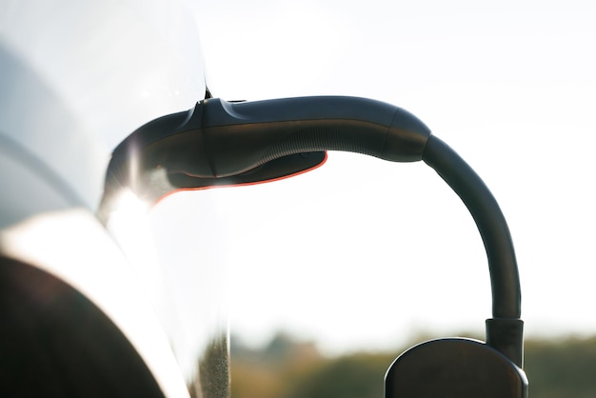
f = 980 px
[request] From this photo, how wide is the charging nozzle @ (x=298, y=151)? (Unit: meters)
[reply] Best guess: 0.064 m.
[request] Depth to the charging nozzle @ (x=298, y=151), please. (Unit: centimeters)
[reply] 81.2 cm.
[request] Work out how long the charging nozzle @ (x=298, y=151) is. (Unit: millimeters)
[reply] 310 mm end to end.
